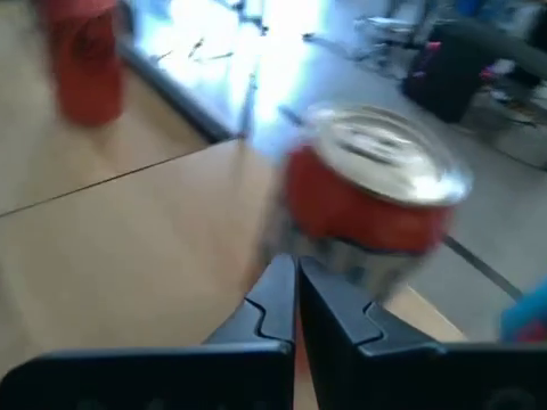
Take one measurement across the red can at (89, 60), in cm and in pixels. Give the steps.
Real size ≈ 5.5 cm
Edges: (52, 64), (119, 58)
Apparent size = √((119 - 52)² + (64 - 58)²) = 67 px
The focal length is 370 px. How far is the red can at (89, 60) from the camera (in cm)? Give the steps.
Depth = focal length · real size / apparent size = 370 · 5.5 / 67 = 30.4 cm
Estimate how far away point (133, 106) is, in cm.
39.8
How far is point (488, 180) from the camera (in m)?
2.120
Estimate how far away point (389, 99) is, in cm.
261.0
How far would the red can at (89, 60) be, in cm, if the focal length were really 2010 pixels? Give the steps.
Depth = focal length · real size / apparent size = 2010 · 5.5 / 67 = 165.0 cm
